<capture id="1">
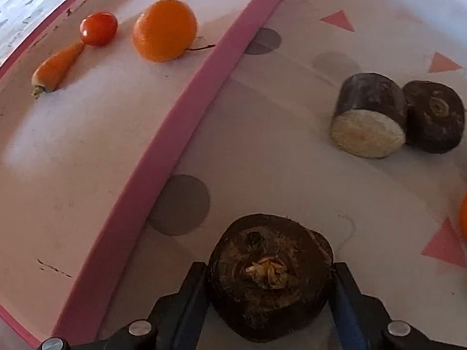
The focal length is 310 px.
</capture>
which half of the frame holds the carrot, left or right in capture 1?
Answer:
left
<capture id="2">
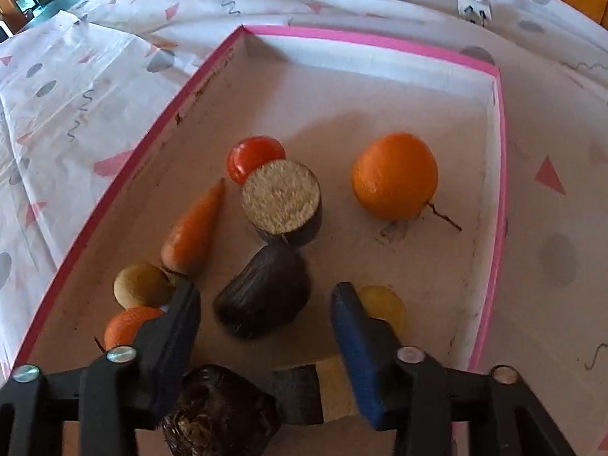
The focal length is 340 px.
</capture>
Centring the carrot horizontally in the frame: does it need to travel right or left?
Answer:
right
